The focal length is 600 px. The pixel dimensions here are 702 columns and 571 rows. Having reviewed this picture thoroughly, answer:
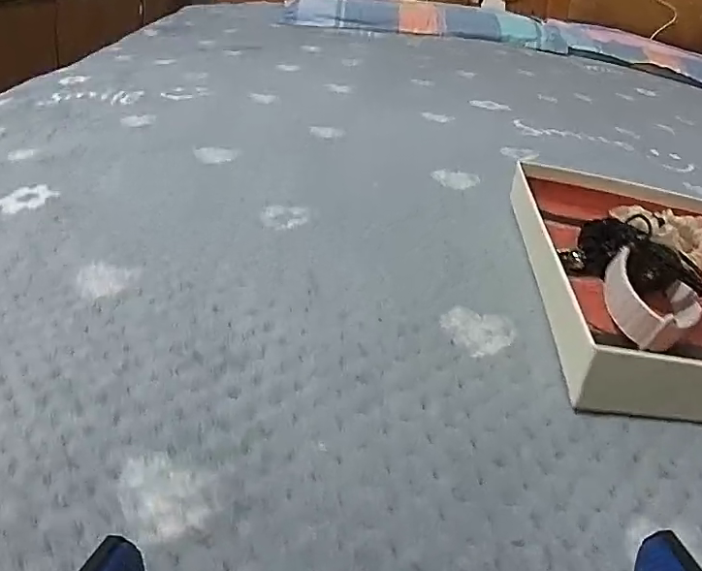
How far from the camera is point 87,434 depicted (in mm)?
215

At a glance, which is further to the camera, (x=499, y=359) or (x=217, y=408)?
(x=499, y=359)

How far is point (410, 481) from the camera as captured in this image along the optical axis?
212mm

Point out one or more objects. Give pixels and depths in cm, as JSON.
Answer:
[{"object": "bed", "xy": [212, 358], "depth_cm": 26.4}]

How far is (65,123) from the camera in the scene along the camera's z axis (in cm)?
59.1

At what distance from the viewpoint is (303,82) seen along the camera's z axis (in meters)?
0.79

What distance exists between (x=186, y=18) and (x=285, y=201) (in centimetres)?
120.8

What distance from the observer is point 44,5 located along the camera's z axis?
59.67 inches

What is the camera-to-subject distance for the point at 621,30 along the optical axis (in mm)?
1607

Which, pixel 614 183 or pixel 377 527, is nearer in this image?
pixel 377 527

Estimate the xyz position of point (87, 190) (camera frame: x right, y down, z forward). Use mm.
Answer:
(-199, -77, 424)

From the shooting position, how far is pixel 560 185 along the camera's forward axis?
1.439 ft

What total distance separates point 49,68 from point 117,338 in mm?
1730

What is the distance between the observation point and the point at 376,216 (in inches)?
16.18

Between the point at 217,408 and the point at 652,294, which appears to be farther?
the point at 652,294

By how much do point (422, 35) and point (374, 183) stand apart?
3.290ft

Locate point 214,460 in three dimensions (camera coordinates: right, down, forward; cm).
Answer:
(-5.1, 6.4, 21.1)

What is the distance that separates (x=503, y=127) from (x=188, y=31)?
0.84 meters
